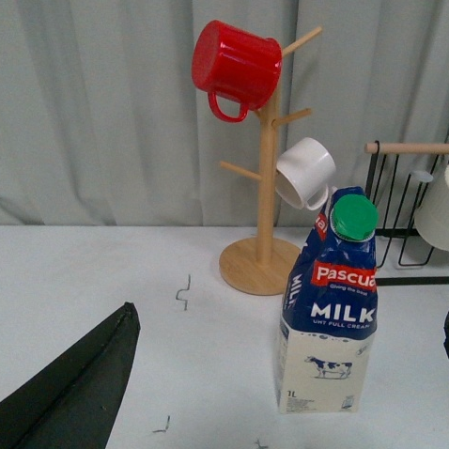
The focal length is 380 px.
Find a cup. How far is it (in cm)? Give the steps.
Position in the image: (305, 167)
Edges: (283, 198), (328, 153)
Size in pixels = √((328 - 283)² + (198 - 153)²) = 64 px
Physical size ≈ 8.3 cm
Depth = focal length × physical size / size in pixels = 380 × 8.3 / 64 = 49.3 cm
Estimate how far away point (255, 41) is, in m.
0.357
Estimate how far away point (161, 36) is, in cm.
44.8
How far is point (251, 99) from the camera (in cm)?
38.2
